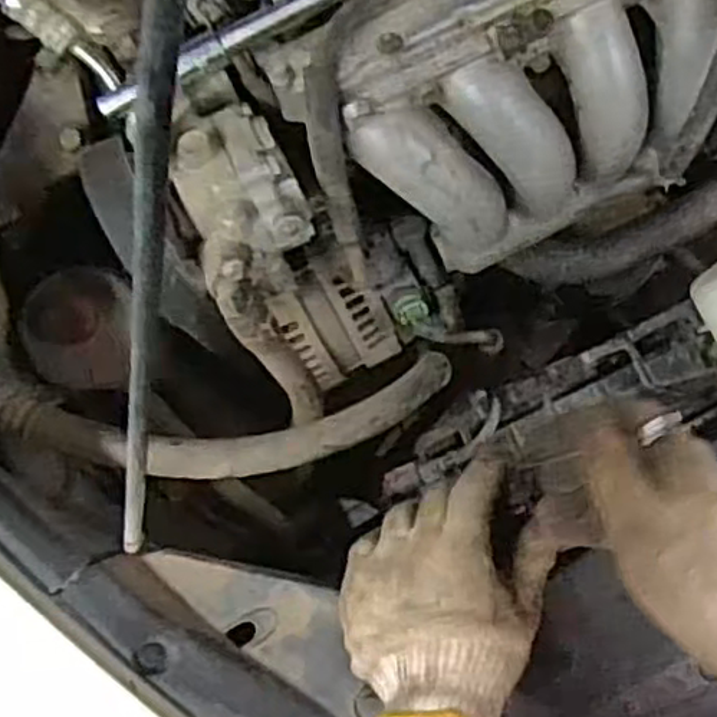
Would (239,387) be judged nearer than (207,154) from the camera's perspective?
No

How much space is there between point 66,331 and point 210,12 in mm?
229

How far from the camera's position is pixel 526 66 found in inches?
23.50

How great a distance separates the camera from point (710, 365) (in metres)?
0.648

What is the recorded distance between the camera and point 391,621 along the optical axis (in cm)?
52.8

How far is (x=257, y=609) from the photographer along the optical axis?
0.568 m

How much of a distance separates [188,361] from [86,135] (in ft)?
0.562

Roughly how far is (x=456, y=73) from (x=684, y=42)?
0.156 metres

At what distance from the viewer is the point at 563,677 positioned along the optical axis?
2.000 feet

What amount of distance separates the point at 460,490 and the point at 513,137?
23.0cm

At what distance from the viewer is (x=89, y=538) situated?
55.7 cm

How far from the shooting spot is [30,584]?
52.8 centimetres

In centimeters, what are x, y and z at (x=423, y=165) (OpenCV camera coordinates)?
(4.2, -12.0, 57.4)

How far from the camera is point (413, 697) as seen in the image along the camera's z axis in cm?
52.0

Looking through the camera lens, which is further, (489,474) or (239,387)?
(239,387)

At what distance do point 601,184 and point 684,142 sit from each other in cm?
8.7

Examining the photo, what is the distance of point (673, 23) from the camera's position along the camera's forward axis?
0.583 metres

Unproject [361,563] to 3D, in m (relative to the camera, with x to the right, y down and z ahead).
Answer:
(0.003, 0.124, 0.561)

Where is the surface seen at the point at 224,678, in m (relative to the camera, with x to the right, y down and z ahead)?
(-0.077, 0.192, 0.566)
